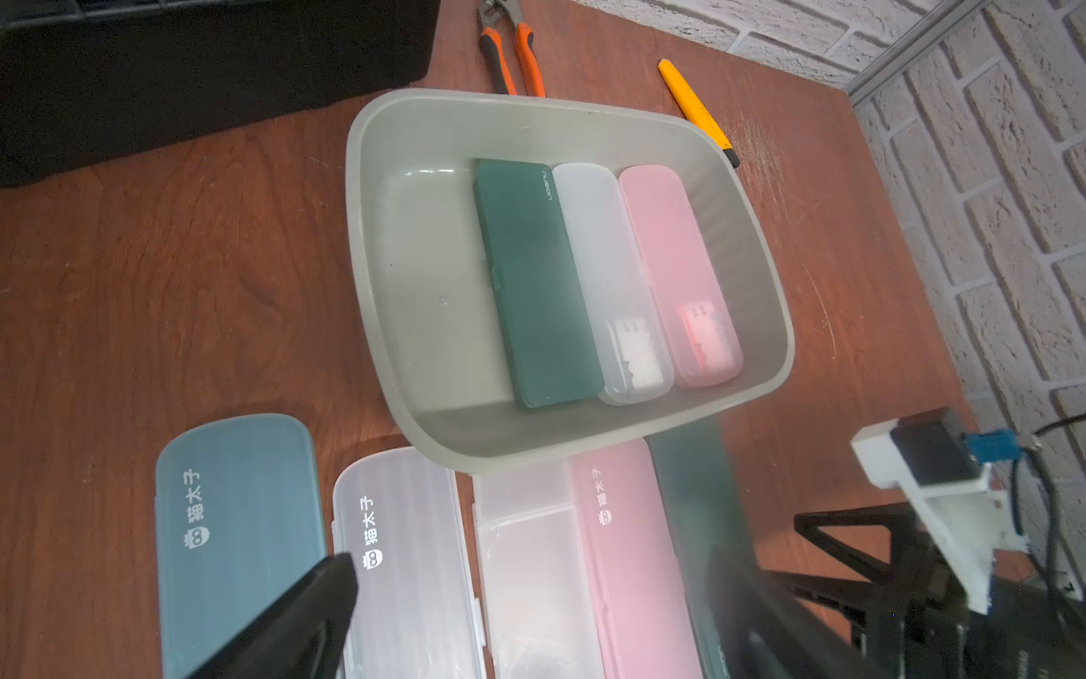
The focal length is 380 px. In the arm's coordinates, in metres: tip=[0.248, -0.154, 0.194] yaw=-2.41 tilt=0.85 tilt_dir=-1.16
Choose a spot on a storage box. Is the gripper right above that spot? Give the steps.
Storage box: at (420, 135)
Spot straight below the gripper: (445, 516)
Offset right in the image: about -0.041 m
Offset up in the image: about 0.258 m
Image right, in the arm's axes = (cos(yaw), sin(yaw)) = (cos(-2.41), sin(-2.41)) = (-0.744, -0.668)
Image up, in the arm's axes = (-sin(yaw), cos(yaw)) = (0.668, -0.744)
Move = offset right * image right + offset up * image up = -0.041 * (-0.744, -0.668) + 0.258 * (0.668, -0.744) = (0.203, -0.165) m
Goal = tip + move = (0.248, -0.154) + (0.203, -0.165) = (0.451, -0.319) m
Length of the move = sqrt(0.203^2 + (-0.165)^2) = 0.262 m
Lined up (within 0.02 m)? 0.262 >= 0.02, so no
